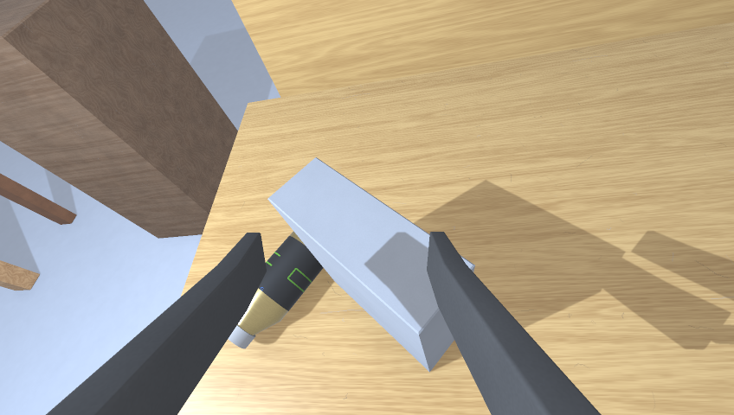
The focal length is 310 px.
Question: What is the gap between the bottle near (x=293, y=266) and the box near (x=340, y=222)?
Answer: 0.011 meters

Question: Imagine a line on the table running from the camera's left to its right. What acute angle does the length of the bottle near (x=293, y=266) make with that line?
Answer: 53°

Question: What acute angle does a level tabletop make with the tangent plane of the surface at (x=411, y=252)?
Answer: 0°

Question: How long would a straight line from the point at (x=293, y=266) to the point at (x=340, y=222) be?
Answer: 0.138 meters

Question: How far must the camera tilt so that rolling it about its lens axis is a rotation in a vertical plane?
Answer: 55°

